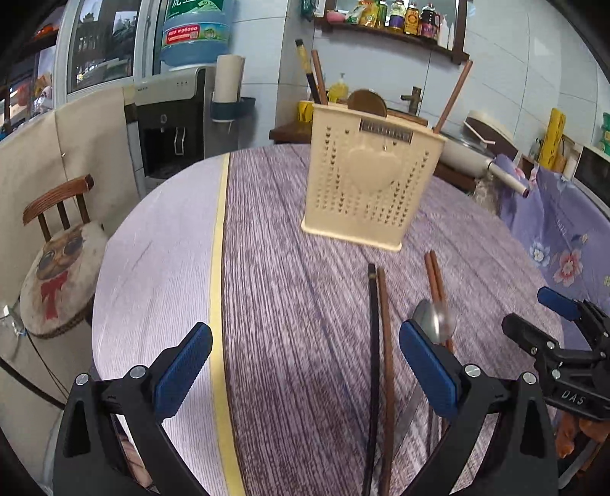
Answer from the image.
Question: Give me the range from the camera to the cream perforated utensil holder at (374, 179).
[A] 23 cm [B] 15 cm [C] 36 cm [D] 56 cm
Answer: [A] 23 cm

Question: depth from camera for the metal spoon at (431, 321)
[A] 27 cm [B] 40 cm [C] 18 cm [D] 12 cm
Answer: [C] 18 cm

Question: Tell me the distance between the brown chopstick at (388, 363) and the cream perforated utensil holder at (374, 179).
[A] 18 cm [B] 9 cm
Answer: [A] 18 cm

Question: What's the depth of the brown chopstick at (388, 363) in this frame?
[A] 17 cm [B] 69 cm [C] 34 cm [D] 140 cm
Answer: [A] 17 cm

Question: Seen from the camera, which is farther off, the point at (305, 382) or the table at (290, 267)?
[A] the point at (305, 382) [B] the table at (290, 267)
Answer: [B] the table at (290, 267)

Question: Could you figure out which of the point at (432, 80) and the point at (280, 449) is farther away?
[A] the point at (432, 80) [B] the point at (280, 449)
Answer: [A] the point at (432, 80)

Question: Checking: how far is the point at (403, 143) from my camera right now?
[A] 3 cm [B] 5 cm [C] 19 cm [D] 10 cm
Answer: [C] 19 cm

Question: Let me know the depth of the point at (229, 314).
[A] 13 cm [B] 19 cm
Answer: [B] 19 cm

